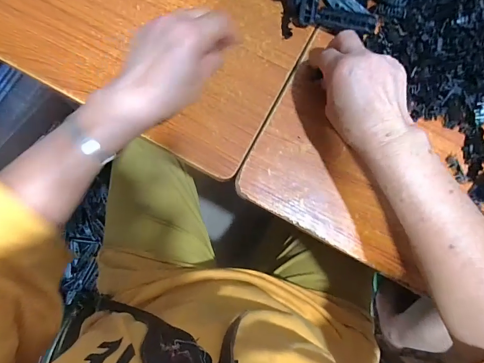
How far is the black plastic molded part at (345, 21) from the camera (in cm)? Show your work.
Edge pixels: (315, 19), (376, 26)
Physical size: about 7.4 cm
Apparent size = sqrt((376 - 315)^2 + (26 - 19)^2) = 61 px
Focal length: about 310 px
Depth = focal length * physical size / apparent size = 310 * 7.4 / 61 = 37.6 cm
